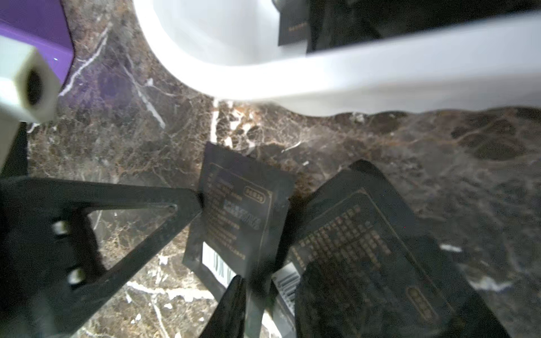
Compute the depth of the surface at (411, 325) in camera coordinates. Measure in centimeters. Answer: Estimated at 8.0 centimeters.
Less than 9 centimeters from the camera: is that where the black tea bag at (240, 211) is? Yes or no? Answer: no
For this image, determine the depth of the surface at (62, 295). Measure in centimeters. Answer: Estimated at 7.3 centimeters.
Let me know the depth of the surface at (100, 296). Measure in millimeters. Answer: It's 83 millimeters away.
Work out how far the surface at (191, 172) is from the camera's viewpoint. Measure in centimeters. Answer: 14.0 centimeters.
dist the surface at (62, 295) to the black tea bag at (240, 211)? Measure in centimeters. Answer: That's roughly 7.9 centimeters.
